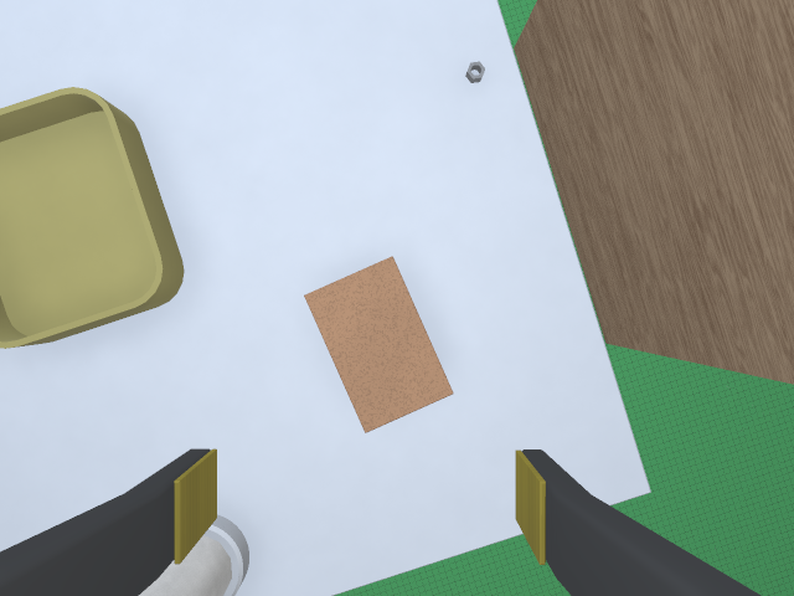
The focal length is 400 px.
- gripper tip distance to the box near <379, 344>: 18.5 cm.
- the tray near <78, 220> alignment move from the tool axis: Left: 30.5 cm / up: 13.6 cm.
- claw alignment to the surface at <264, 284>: Left: 12.2 cm / up: 7.3 cm.
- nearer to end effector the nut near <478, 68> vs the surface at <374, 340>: The surface at <374, 340>.
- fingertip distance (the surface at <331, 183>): 32.7 cm.
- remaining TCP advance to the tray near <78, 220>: 26.4 cm.
